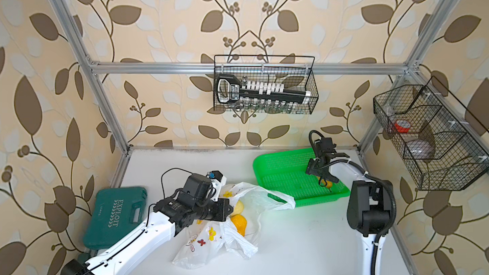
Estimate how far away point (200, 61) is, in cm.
93.9
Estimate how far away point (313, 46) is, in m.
0.892
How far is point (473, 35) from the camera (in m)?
0.710
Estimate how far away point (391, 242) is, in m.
0.938
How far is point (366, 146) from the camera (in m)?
1.231
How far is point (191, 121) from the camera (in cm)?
115.6
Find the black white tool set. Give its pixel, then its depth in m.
(230, 89), 0.856 m
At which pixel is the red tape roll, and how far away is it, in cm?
(402, 126), 82.8 cm
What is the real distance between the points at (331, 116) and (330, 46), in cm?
32.7
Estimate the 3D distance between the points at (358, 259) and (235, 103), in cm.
62.3
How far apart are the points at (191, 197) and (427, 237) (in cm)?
83.5
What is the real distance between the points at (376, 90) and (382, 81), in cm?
3.5
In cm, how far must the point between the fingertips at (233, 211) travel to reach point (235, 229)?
7.6
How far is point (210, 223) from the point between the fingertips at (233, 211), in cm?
8.3
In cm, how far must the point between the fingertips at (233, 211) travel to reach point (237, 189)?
9.3
